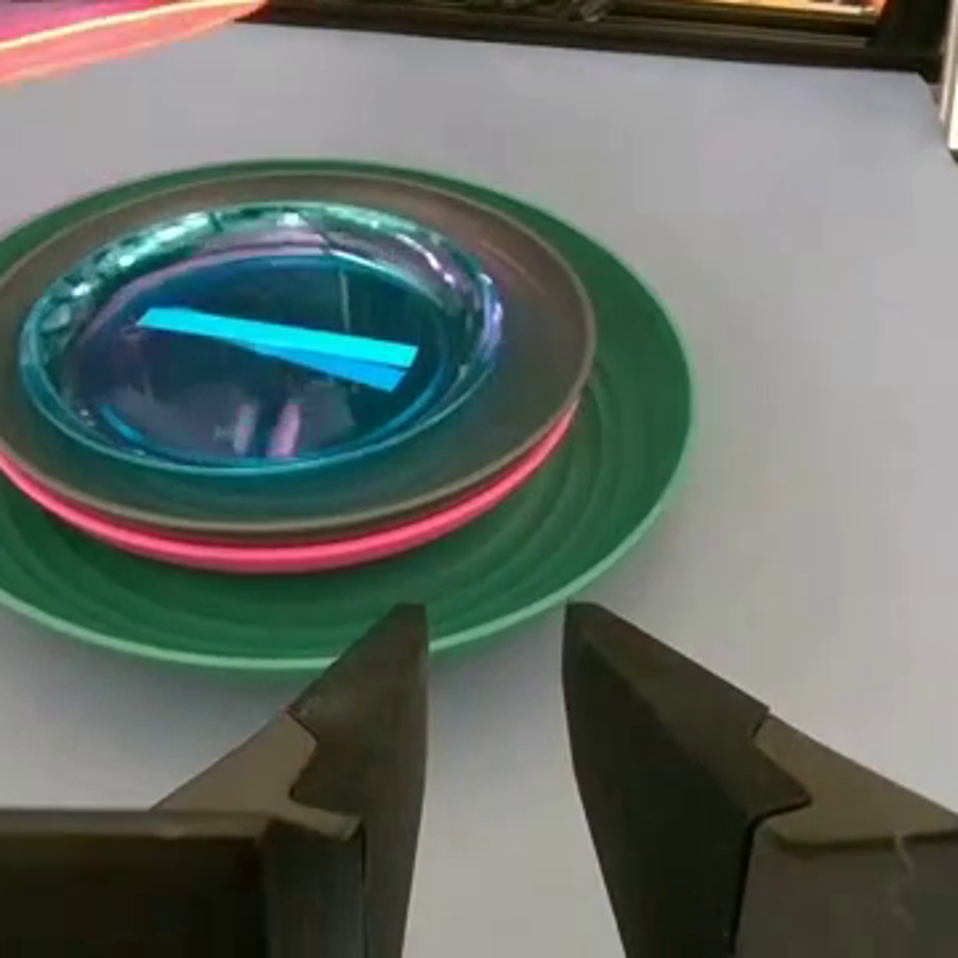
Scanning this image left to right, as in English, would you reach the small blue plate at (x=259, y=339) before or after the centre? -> before
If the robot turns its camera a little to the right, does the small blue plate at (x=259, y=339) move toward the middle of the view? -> no
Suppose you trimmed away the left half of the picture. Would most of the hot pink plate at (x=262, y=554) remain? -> no
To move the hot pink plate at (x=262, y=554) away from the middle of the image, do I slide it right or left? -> left
